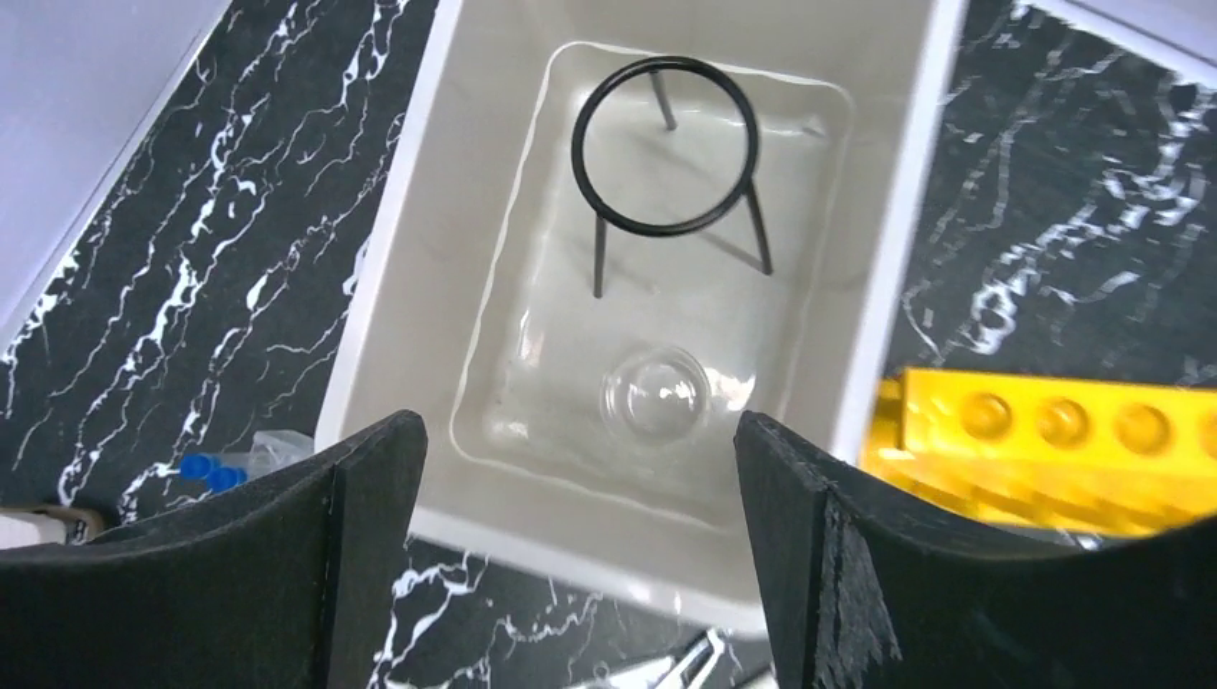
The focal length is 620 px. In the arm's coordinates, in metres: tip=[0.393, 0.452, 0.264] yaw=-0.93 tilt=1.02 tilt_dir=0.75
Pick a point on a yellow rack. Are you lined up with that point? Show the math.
Yellow rack: at (1048, 431)
Going straight down, the gripper lands at: (659, 431)
Error right in the image ~ 0.178 m
Error up in the image ~ -0.002 m
Image right, in the arm's axes = (cos(yaw), sin(yaw)) = (cos(-0.93), sin(-0.93)) = (0.598, -0.802)
Image up, in the arm's axes = (-sin(yaw), cos(yaw)) = (0.802, 0.598)
Move = error right * image right + error up * image up = 0.178 * (0.598, -0.802) + (-0.002) * (0.802, 0.598) = (0.105, -0.144) m
Target = tip + move = (0.393, 0.452) + (0.105, -0.144) = (0.498, 0.308) m
Distance to move = sqrt(0.105**2 + (-0.144)**2) = 0.178 m
Lined up (within 0.02 m)? 0.178 >= 0.02, so no
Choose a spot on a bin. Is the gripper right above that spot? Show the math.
Bin: at (409, 287)
Going straight down, the gripper lands at: (659, 431)
Error right in the image ~ -0.102 m
Error up in the image ~ 0.065 m
Image right, in the arm's axes = (cos(yaw), sin(yaw)) = (cos(-0.93), sin(-0.93)) = (0.598, -0.802)
Image up, in the arm's axes = (-sin(yaw), cos(yaw)) = (0.802, 0.598)
Move = error right * image right + error up * image up = -0.102 * (0.598, -0.802) + 0.065 * (0.802, 0.598) = (-0.009, 0.121) m
Target = tip + move = (0.393, 0.452) + (-0.009, 0.121) = (0.384, 0.573) m
Distance to move = sqrt((-0.009)**2 + 0.121**2) = 0.121 m
Lined up (within 0.02 m)? 0.121 >= 0.02, so no
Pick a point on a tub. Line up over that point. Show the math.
Tub: at (890, 273)
Going straight down, the gripper lands at: (659, 431)
Error right in the image ~ 0.100 m
Error up in the image ~ 0.057 m
Image right, in the arm's axes = (cos(yaw), sin(yaw)) = (cos(-0.93), sin(-0.93)) = (0.598, -0.802)
Image up, in the arm's axes = (-sin(yaw), cos(yaw)) = (0.802, 0.598)
Move = error right * image right + error up * image up = 0.100 * (0.598, -0.802) + 0.057 * (0.802, 0.598) = (0.106, -0.046) m
Target = tip + move = (0.393, 0.452) + (0.106, -0.046) = (0.499, 0.406) m
Distance to move = sqrt(0.106**2 + (-0.046)**2) = 0.116 m
Lined up before moving (within 0.02 m)? 0.116 >= 0.02, so no
